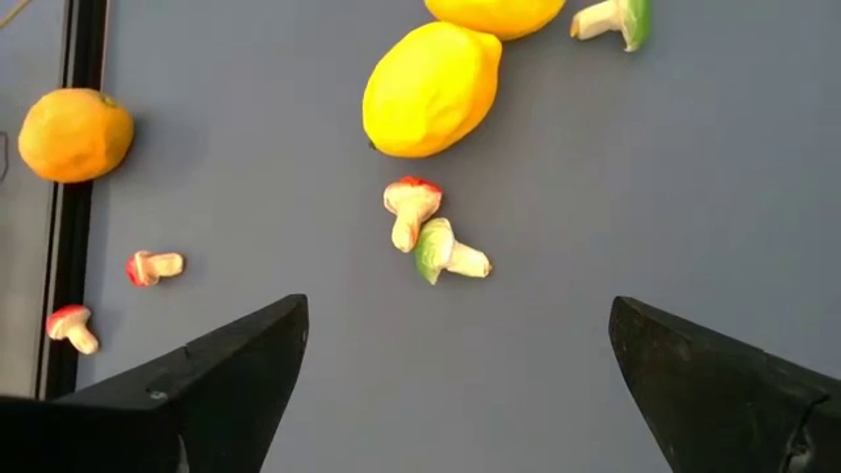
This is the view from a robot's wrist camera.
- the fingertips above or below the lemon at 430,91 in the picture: below
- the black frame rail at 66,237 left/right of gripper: left
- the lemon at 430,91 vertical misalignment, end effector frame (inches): 2 up
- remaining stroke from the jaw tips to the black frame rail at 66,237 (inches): 8
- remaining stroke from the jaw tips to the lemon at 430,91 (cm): 9
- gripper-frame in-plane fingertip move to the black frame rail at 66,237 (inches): 11 to the left, 2 down
